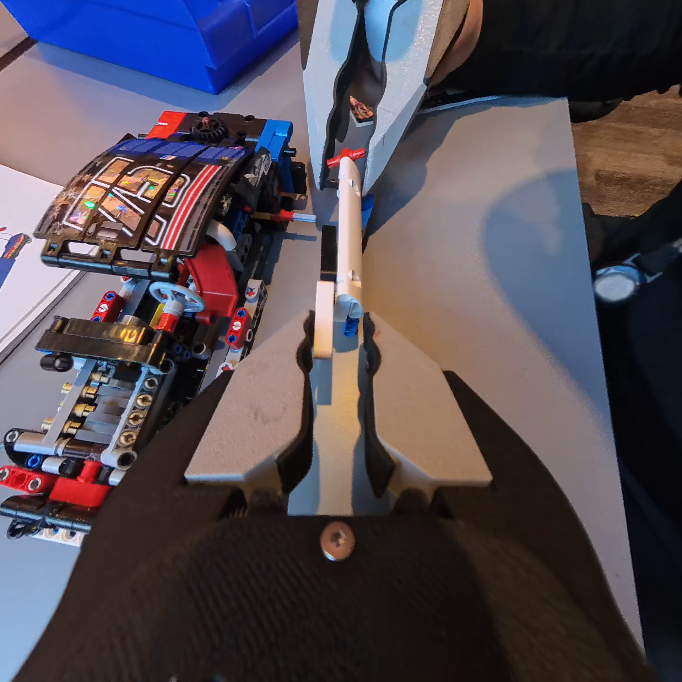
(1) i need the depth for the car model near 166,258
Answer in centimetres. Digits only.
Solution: 11.9
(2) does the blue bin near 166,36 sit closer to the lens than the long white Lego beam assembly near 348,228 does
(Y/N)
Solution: N
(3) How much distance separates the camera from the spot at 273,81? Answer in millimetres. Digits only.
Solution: 291
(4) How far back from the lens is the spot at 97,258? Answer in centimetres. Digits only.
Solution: 12.0
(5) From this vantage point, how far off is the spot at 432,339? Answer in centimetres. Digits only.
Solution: 17.7
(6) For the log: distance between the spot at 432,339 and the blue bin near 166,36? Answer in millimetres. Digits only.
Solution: 344
